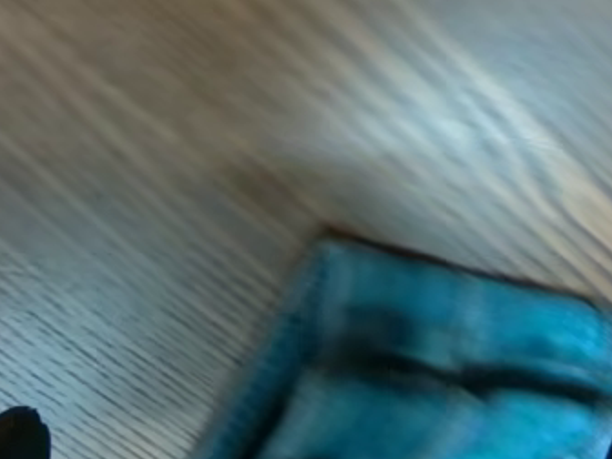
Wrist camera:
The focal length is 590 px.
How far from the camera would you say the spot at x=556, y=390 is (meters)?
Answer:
0.177
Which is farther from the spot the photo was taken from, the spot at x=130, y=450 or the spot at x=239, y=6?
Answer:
spot at x=130, y=450
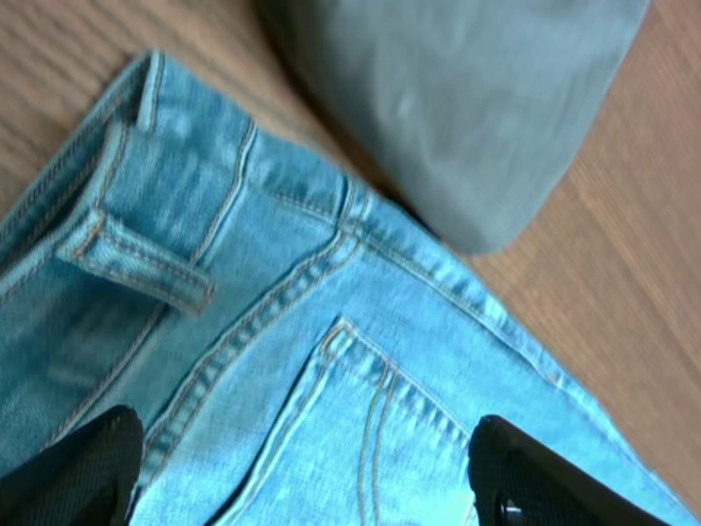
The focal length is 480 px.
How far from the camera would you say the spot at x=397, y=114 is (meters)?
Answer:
0.161
